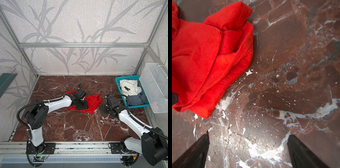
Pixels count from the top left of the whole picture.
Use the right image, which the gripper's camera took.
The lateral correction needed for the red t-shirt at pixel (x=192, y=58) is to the left.
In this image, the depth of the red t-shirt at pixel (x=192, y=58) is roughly 17.5 centimetres.
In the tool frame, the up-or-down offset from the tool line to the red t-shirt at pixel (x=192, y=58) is 4.9 centimetres up.
